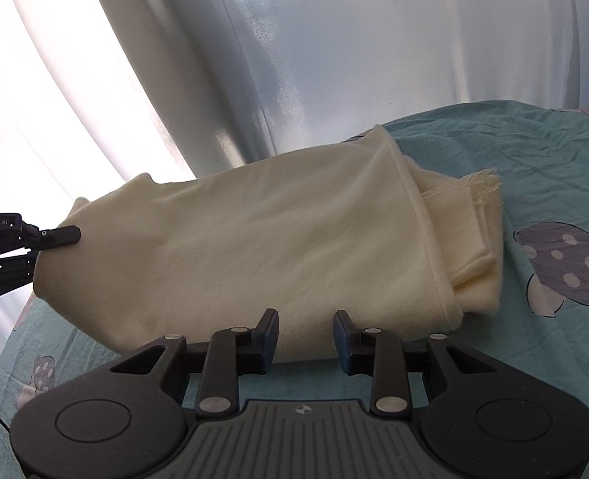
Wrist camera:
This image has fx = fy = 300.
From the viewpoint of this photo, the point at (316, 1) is 13.5in away.
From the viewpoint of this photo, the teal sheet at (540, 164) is 9.1in away.
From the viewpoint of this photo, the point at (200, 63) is 16.0in away.
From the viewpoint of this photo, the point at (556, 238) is 6.8in away.
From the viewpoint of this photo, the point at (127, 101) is 17.3in away.
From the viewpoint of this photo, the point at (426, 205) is 9.0in away.
